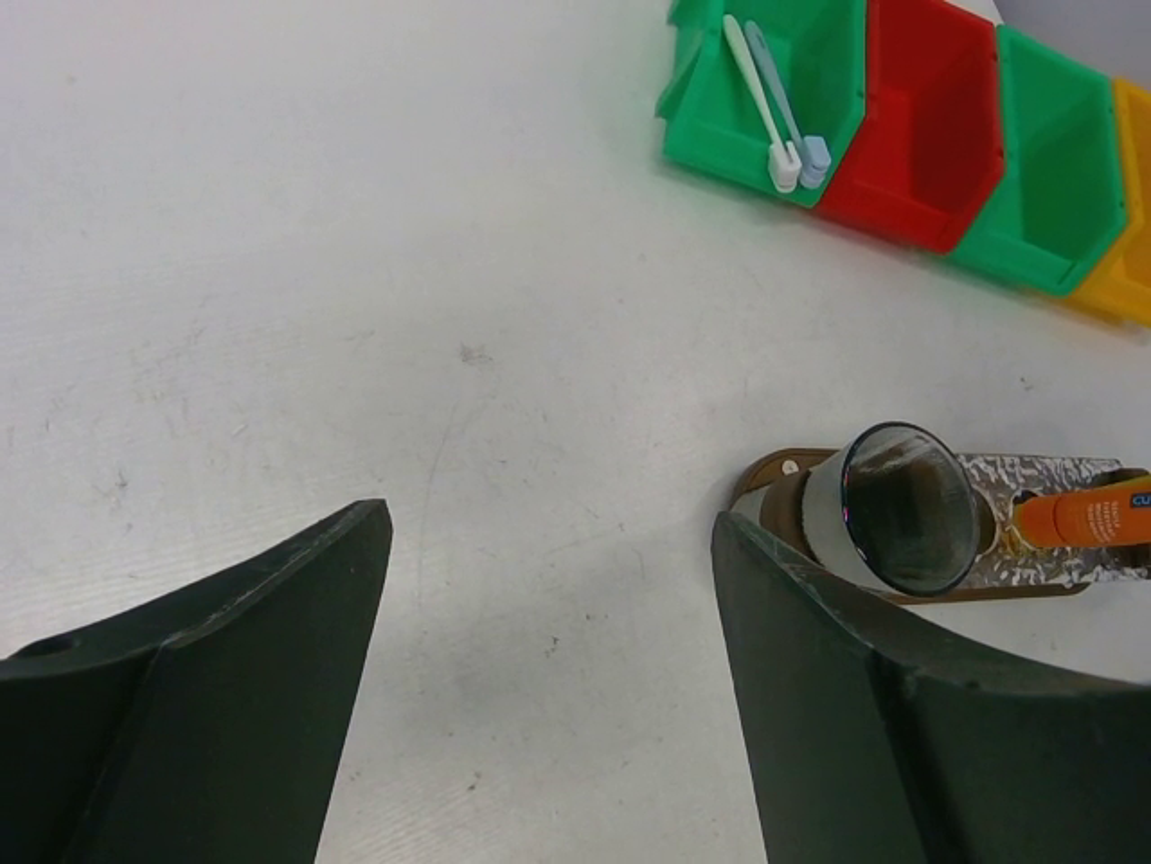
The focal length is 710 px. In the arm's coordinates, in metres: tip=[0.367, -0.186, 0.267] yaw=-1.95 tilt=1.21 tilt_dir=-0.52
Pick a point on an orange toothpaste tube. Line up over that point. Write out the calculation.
Orange toothpaste tube: pixel (1112, 513)
Going straight down, the gripper lands at: (410, 604)
Error right in the picture ≈ 0.337 m
Error up in the picture ≈ 0.046 m
Picture right, in the arm's axes = (cos(yaw), sin(yaw)) = (cos(-1.95), sin(-1.95)) = (-0.370, -0.929)
Picture up, in the arm's axes = (-sin(yaw), cos(yaw)) = (0.929, -0.370)
Move = error right × picture right + error up × picture up = 0.337 × (-0.370, -0.929) + 0.046 × (0.929, -0.370) = (-0.082, -0.330) m
Goal = tip + move = (0.367, -0.186) + (-0.082, -0.330) = (0.285, -0.516) m
Distance to move = √((-0.082)² + (-0.330)²) = 0.340 m
Already lined up (within 0.02 m)? 0.340 ≥ 0.02, so no
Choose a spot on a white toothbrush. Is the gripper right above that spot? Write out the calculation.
White toothbrush: pixel (785, 166)
Going straight down, the gripper lands at: (410, 604)
Error right in the picture ≈ 0.212 m
Error up in the picture ≈ 0.281 m
Picture right, in the arm's axes = (cos(yaw), sin(yaw)) = (cos(-1.95), sin(-1.95)) = (-0.370, -0.929)
Picture up, in the arm's axes = (-sin(yaw), cos(yaw)) = (0.929, -0.370)
Move = error right × picture right + error up × picture up = 0.212 × (-0.370, -0.929) + 0.281 × (0.929, -0.370) = (0.183, -0.301) m
Goal = tip + move = (0.367, -0.186) + (0.183, -0.301) = (0.550, -0.487) m
Distance to move = √(0.183² + (-0.301)²) = 0.352 m
Lined up (within 0.02 m)? 0.352 ≥ 0.02, so no
